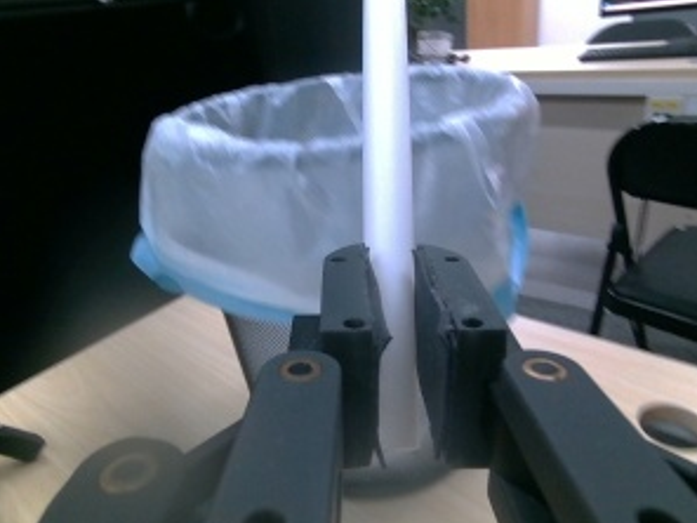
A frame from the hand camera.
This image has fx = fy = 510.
Measured point to point, the pale blue-white bag at <295, 196> and the white stick at <387, 151> are 11.7 cm apart.
Relative to the camera, the spot at pixel <314, 432> sits at a depth of 5.8 cm.
In this image, the depth of the white stick at <387, 151> is roughly 12.6 cm.
The estimated depth of the pale blue-white bag at <295, 196> from the camera is 23.7 cm.
From the viewpoint of this photo, the spot at pixel <422, 486> is 38.0 cm away.
The z-distance from the camera to the spot at pixel <641, 213> is 144.0 cm.
